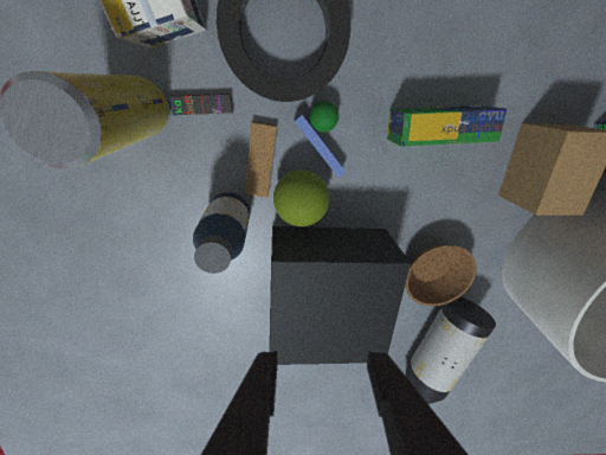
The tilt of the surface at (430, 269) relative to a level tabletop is 0 degrees.
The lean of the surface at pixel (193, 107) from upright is 89 degrees.
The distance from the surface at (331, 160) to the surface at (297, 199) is 2.4 inches.
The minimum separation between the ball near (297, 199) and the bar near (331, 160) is 0.6 inches.
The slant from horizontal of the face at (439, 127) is 0 degrees.
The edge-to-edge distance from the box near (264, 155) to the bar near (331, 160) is 0.7 inches.
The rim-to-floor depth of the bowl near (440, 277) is 1.0 inches.
